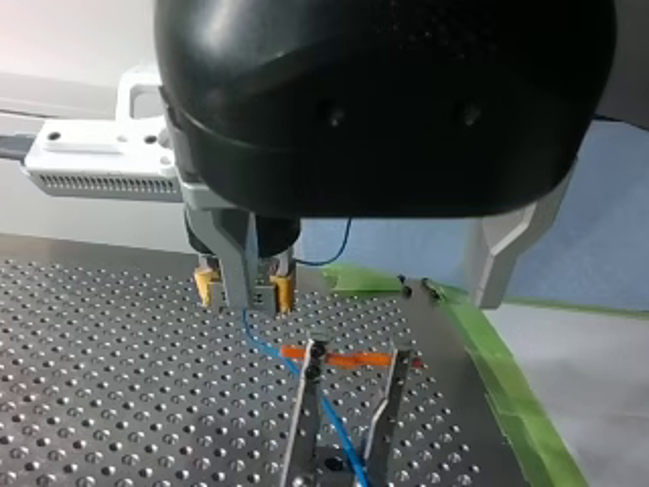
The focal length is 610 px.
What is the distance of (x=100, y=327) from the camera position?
18.75 inches

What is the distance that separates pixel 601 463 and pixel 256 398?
24.1cm

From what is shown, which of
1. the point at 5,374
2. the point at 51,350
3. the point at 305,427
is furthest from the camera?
the point at 51,350

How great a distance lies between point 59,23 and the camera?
0.949 meters

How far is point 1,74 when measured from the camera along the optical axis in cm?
96.9

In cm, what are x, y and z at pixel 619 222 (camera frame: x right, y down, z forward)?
(40.4, -2.9, 85.4)

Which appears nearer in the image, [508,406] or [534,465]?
[534,465]

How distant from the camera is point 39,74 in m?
0.972

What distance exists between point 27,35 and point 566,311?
0.865 m

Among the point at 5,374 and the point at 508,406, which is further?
the point at 508,406

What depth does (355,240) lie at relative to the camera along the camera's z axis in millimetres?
723

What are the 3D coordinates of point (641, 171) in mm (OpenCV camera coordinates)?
(492, -111, 970)

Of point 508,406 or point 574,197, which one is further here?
point 574,197

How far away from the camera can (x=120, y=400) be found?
1.295 feet

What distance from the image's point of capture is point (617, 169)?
0.968 metres

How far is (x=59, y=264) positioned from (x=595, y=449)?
472 mm

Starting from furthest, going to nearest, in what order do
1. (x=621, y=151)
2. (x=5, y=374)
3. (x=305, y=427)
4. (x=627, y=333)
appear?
1. (x=621, y=151)
2. (x=627, y=333)
3. (x=5, y=374)
4. (x=305, y=427)

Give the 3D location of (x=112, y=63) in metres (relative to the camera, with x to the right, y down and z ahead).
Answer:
(-0.332, -0.281, 0.975)

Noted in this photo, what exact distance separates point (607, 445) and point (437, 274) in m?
0.299

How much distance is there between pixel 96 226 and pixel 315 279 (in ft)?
0.823

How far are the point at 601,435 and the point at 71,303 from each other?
425 millimetres

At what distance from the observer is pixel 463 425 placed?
1.417 feet

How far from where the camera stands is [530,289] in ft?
2.423
